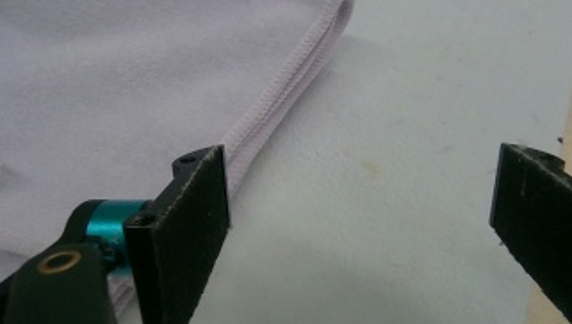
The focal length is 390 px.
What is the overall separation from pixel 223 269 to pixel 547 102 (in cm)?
17.4

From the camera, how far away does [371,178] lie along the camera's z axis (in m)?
0.165

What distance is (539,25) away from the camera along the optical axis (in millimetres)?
225

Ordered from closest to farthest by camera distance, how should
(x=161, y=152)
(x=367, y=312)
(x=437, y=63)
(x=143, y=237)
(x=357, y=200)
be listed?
(x=143, y=237), (x=367, y=312), (x=357, y=200), (x=161, y=152), (x=437, y=63)

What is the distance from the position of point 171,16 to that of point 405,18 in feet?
0.468

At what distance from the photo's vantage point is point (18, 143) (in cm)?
19.2

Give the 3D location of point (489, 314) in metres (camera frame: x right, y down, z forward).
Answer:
(0.068, 0.051, 0.125)

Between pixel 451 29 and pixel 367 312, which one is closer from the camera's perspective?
pixel 367 312

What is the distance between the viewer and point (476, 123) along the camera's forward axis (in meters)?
0.179

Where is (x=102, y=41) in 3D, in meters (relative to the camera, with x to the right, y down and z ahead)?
(-0.099, -0.065, 0.217)

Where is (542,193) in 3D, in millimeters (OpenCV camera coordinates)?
(54, 7, 77)

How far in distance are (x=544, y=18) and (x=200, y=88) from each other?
0.707ft

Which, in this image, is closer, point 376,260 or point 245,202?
point 376,260

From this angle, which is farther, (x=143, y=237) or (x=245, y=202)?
(x=245, y=202)

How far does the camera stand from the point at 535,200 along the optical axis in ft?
0.261

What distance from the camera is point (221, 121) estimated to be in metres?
0.186

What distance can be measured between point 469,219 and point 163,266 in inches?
4.84

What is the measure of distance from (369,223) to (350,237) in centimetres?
1.0

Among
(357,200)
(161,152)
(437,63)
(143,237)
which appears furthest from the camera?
(437,63)

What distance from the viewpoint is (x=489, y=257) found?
0.449 feet

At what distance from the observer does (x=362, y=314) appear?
13.0 centimetres

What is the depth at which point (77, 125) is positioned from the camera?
0.636 feet

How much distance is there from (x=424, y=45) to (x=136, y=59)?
0.530ft
